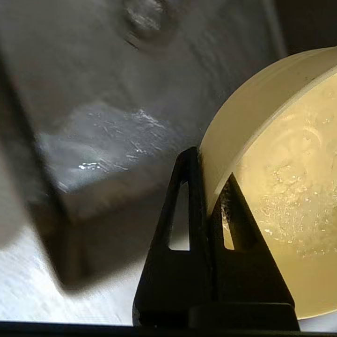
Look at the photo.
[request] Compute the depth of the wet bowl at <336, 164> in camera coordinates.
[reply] 0.156 m
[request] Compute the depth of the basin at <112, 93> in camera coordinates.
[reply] 0.483 m
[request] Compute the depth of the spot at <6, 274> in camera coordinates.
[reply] 0.263 m
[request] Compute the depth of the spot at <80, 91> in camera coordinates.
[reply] 0.467 m
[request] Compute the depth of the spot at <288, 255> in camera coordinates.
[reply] 0.160 m
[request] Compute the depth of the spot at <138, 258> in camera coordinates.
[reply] 0.290 m
